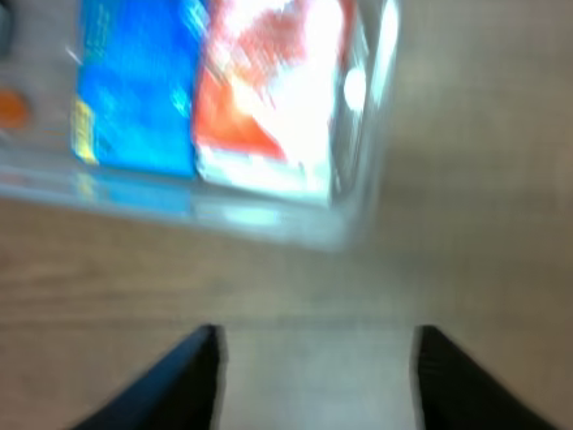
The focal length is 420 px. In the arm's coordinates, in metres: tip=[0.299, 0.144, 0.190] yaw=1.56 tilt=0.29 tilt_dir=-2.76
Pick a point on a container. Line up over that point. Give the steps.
Container: pixel (12, 163)
Spot straight below the gripper: (346, 198)
Error right in the picture ≈ -0.258 m
Error up in the picture ≈ 0.020 m
Picture right, in the arm's axes = (cos(yaw), sin(yaw)) = (cos(1.56), sin(1.56)) = (0.011, 1.000)
Picture up, in the arm's axes = (-sin(yaw), cos(yaw)) = (-1.000, 0.011)
Move = error right * picture right + error up * picture up = -0.258 * (0.011, 1.000) + 0.020 * (-1.000, 0.011) = (-0.023, -0.258) m
Goal = tip + move = (0.299, 0.144) + (-0.023, -0.258) = (0.276, -0.114) m
Length of the move = sqrt((-0.023)^2 + (-0.258)^2) = 0.259 m
Lined up already (within 0.02 m)? 0.259 >= 0.02, so no
